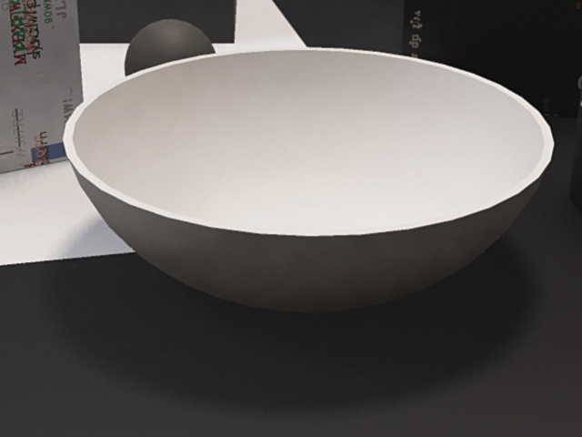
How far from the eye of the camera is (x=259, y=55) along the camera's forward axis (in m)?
0.496

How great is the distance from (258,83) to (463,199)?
3.90 inches

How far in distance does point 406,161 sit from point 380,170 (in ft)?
0.035

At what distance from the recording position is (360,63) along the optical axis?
1.625 ft

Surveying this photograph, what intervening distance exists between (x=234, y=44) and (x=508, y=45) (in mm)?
165

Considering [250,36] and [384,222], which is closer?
[384,222]

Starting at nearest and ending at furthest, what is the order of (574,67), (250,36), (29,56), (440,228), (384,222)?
(440,228), (384,222), (29,56), (574,67), (250,36)

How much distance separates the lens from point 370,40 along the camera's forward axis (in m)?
0.674

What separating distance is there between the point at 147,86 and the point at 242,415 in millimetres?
159

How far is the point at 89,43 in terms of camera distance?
665mm

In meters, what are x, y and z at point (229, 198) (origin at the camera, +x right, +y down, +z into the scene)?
(-0.024, -0.008, 0.478)

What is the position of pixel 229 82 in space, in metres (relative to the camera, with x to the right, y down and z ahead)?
(-0.024, -0.054, 0.494)

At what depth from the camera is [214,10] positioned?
25.91 inches

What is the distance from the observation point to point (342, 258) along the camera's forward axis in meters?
0.359

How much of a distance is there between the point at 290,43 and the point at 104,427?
1.152 feet

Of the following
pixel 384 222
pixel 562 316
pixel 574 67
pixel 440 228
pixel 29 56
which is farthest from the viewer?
pixel 574 67

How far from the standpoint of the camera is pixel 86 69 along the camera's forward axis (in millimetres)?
628

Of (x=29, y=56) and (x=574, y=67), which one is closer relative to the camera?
(x=29, y=56)

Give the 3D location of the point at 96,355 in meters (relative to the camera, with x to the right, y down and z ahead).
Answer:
(-0.061, 0.043, 0.391)

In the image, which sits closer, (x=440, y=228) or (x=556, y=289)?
(x=440, y=228)

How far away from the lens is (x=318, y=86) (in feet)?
1.638

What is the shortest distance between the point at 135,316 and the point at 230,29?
28.4cm

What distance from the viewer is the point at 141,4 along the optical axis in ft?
2.151
